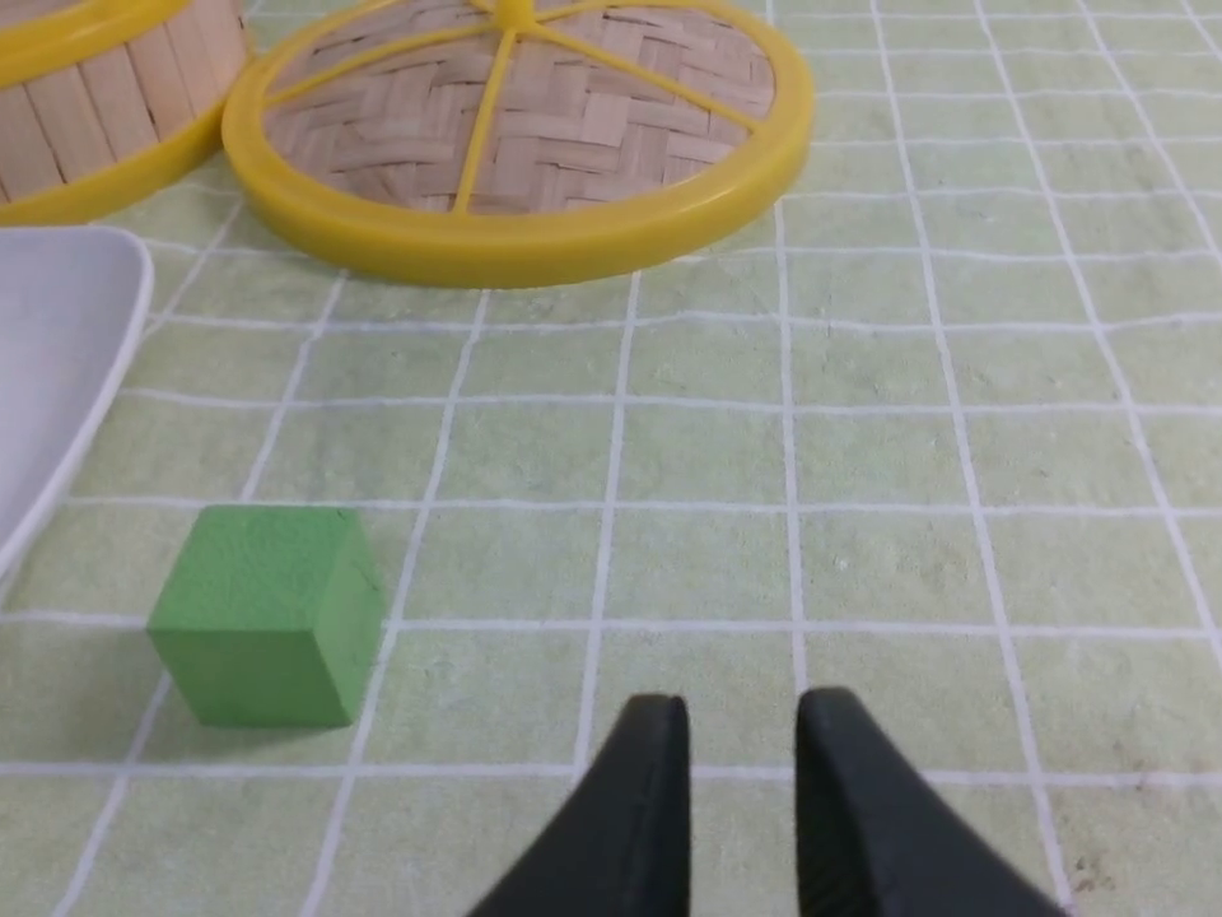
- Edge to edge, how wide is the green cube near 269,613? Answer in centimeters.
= 5.1
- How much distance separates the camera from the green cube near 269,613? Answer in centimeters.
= 23.8
